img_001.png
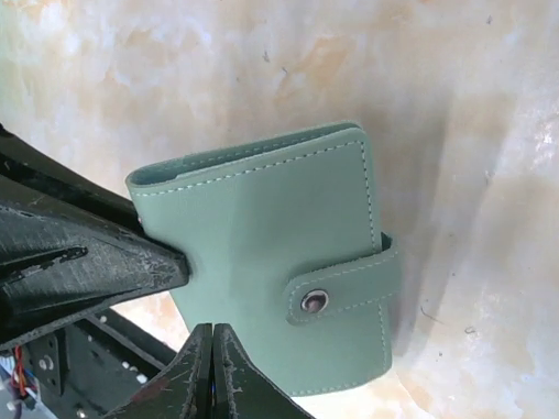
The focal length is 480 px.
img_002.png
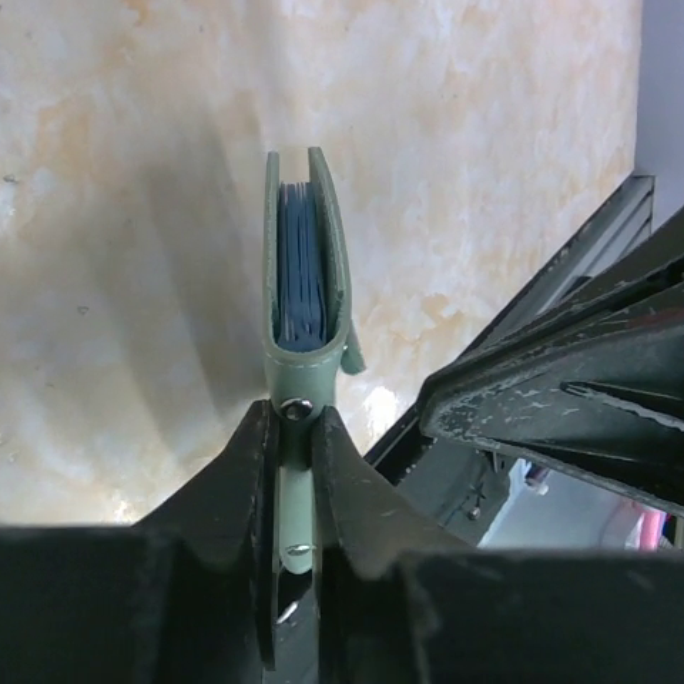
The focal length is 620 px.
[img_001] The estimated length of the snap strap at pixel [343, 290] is 40 millimeters.
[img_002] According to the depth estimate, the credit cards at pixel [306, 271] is 134 millimeters from the camera.
